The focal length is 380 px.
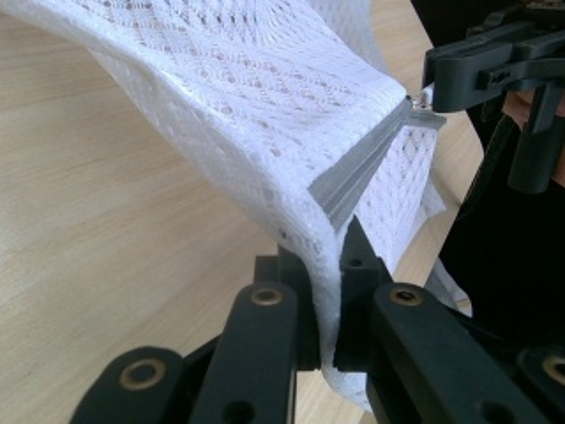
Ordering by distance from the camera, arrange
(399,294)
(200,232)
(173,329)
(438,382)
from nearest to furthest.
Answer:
(438,382) < (399,294) < (173,329) < (200,232)

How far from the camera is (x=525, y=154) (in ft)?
0.78

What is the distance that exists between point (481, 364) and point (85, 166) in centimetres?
13.2

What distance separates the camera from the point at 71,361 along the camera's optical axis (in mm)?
115

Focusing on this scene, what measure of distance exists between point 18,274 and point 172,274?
0.05 m

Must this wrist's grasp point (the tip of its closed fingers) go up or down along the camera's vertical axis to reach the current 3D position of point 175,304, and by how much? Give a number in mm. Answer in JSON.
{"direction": "down", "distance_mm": 28}

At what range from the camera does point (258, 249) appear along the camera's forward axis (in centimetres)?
18.2

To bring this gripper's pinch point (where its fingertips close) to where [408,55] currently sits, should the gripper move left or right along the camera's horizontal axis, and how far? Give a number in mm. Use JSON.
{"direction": "right", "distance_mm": 130}

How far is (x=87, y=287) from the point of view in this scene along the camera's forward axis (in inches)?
4.88

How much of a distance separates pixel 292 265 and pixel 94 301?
7.7 centimetres

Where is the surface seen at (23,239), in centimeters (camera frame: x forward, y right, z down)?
(11.5, -7.9, 0.8)

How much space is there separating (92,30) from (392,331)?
9.8 centimetres

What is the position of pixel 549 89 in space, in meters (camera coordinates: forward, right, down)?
(0.179, 0.125, -0.057)

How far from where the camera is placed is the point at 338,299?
0.263 feet

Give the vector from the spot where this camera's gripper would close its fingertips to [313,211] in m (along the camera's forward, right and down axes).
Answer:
(-0.032, -0.002, -0.008)

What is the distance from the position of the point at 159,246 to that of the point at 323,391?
107 millimetres

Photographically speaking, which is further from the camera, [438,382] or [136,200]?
[136,200]

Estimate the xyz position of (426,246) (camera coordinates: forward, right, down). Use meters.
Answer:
(0.313, 0.117, 0.028)

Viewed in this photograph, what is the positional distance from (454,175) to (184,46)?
1.097 ft

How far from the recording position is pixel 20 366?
10.6 centimetres

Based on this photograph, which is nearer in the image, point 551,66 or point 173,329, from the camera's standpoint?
point 173,329

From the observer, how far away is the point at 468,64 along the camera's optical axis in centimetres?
16.1

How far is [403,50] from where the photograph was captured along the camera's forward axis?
0.41 m

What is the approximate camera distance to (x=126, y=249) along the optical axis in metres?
0.14

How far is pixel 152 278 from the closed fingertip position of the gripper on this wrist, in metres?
0.06

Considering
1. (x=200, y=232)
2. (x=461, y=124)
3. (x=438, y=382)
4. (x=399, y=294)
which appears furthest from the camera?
(x=461, y=124)
